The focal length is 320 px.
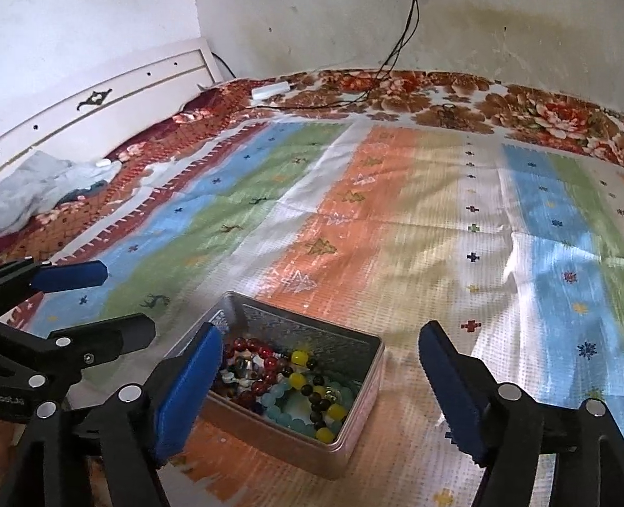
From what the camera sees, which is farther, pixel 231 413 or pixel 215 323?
pixel 215 323

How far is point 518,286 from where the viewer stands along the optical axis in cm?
31.0

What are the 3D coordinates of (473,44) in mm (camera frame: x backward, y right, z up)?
(-803, 523, 687)

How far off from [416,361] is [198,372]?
8.47 inches

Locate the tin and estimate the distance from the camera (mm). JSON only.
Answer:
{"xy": [322, 333], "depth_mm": 240}

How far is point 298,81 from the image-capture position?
42.56 inches

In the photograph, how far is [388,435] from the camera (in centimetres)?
21.1

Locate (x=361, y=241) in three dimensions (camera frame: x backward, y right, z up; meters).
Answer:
(-0.413, 0.063, 0.016)

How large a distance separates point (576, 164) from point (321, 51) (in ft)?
3.10

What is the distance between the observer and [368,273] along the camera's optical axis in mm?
364

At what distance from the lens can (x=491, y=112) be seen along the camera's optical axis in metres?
0.76

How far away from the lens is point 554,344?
0.806ft

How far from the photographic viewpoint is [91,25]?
693 millimetres

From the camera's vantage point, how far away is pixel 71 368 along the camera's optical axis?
93 millimetres

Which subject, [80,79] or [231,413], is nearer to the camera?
[231,413]

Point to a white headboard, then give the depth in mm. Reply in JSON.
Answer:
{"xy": [117, 99], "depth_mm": 867}

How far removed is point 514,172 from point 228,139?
2.213 feet

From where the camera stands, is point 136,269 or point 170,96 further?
point 170,96

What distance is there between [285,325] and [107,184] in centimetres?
65.7
